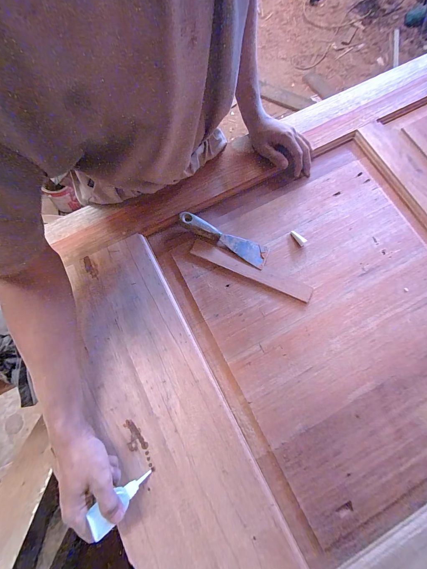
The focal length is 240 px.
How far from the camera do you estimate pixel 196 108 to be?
0.948ft

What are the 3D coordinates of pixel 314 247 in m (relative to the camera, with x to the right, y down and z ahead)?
(0.194, -0.072, 0.459)

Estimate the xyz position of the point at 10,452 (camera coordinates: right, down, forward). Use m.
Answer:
(-1.035, 0.851, 1.222)

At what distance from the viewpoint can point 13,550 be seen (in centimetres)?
41.8

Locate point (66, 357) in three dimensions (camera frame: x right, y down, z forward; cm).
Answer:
(-21.0, 10.4, 33.9)

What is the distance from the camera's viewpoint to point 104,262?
0.437 m

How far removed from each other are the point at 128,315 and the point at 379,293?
458 millimetres

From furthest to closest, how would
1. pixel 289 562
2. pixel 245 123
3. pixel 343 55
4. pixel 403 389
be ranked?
pixel 343 55, pixel 245 123, pixel 403 389, pixel 289 562

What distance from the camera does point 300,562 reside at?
13.96 inches

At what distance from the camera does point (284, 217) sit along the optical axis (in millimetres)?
473

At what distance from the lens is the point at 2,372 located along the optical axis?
0.467 meters

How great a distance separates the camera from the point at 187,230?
44.4 cm

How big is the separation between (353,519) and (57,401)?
46.3 cm

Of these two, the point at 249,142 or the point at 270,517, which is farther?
the point at 249,142

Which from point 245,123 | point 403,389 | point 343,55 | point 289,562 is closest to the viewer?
point 289,562

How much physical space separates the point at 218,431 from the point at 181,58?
0.477 meters

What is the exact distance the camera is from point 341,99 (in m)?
0.522

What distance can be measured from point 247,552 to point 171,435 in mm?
186

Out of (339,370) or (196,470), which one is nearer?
(196,470)

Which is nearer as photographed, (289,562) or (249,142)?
(289,562)

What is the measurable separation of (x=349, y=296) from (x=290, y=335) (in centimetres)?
13.3

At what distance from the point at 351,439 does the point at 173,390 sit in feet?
0.969

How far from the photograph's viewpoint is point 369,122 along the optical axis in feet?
1.695
